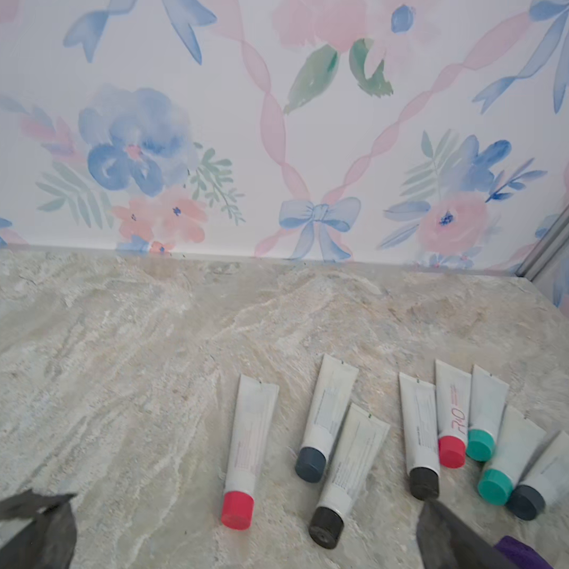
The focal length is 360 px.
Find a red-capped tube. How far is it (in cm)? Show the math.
Pixel: (250, 439)
Edge pixels: (229, 528), (260, 381)
Apparent size = √((260 − 229)² + (528 − 381)²) = 150 px
Physical size ≈ 14.1 cm
Distance = focal length × physical size / apparent size = 360 × 14.1 / 150 = 33.8 cm
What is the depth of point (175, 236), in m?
0.556
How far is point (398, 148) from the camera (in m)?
0.526
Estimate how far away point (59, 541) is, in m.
0.086
